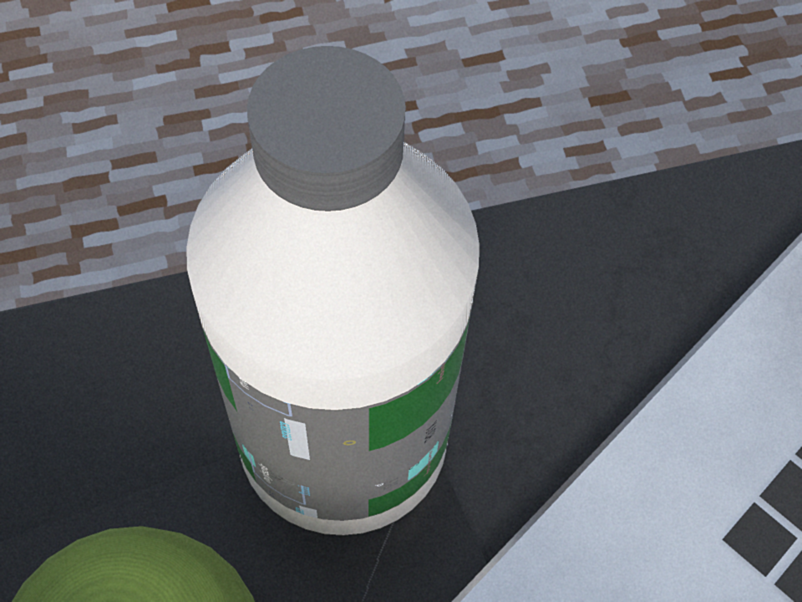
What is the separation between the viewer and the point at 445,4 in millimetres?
1293

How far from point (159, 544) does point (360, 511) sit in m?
0.063

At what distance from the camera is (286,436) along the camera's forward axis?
0.909 ft

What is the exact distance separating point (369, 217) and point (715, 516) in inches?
6.81

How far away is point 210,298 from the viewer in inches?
9.68

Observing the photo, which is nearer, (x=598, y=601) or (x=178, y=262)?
(x=598, y=601)

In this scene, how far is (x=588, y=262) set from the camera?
1.294 feet

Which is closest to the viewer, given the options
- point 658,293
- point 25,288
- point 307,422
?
point 307,422

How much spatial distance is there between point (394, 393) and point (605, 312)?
0.148 m

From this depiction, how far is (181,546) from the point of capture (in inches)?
11.42

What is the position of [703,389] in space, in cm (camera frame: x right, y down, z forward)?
(9.6, 2.8, 35.8)

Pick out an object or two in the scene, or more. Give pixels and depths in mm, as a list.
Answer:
- bottle [335,294]: 231 mm

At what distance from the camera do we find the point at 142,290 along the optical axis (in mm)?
385

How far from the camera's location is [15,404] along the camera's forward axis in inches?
14.32

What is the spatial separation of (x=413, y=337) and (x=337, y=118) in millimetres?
55

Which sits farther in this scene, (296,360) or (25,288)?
(25,288)

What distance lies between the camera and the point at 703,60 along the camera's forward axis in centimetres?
126.4

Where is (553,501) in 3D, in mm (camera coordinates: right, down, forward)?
(46, 61, 340)
